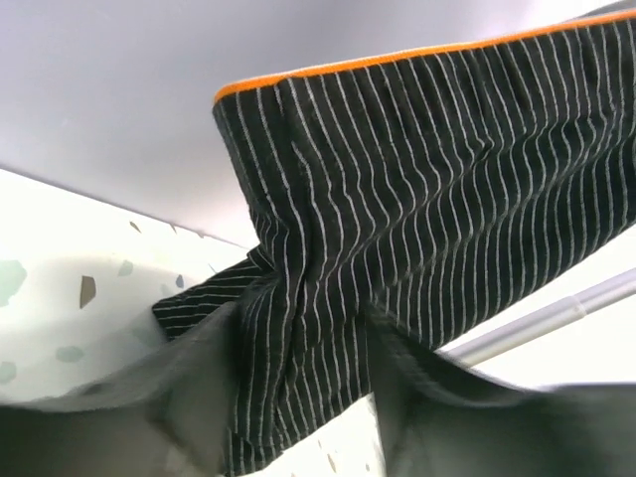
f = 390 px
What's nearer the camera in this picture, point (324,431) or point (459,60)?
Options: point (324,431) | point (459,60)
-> point (459,60)
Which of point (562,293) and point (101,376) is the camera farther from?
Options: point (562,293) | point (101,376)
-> point (562,293)
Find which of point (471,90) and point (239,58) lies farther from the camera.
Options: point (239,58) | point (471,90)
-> point (239,58)
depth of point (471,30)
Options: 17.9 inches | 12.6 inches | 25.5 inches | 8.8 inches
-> 8.8 inches
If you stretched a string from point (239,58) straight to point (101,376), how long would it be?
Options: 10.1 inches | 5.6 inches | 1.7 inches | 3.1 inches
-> 5.6 inches
